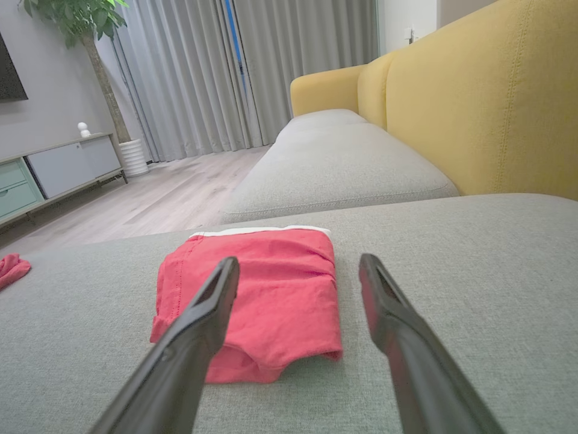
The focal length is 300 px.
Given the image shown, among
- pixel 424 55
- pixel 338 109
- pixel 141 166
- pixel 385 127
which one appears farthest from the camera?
pixel 141 166

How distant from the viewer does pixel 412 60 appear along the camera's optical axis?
105.1 cm

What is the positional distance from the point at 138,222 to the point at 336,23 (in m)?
2.910

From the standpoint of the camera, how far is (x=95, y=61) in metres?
2.984

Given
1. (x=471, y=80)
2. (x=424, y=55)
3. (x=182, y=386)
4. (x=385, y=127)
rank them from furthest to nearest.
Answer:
(x=385, y=127)
(x=424, y=55)
(x=471, y=80)
(x=182, y=386)

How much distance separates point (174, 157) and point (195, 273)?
408.0cm

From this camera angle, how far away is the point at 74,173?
2.404m

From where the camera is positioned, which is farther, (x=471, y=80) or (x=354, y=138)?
(x=354, y=138)

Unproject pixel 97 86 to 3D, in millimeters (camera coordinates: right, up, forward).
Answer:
(-2025, 1379, 3245)

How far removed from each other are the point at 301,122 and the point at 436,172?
5.127 feet

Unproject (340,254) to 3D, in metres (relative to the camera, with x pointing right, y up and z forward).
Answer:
(0.058, -0.042, 0.335)

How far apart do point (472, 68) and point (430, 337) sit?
706mm

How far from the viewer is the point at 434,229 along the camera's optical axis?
35.8 centimetres

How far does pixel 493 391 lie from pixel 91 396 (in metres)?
0.287

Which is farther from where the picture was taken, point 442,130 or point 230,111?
point 230,111

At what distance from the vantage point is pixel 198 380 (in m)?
0.070

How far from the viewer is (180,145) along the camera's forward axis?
3932 mm

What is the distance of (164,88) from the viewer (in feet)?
12.099

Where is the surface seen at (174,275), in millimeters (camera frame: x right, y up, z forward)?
(-101, -51, 261)

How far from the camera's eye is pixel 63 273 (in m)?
0.420

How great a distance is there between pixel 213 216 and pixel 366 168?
1142 millimetres

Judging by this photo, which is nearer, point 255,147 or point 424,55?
point 424,55

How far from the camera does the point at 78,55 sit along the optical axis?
3.040m
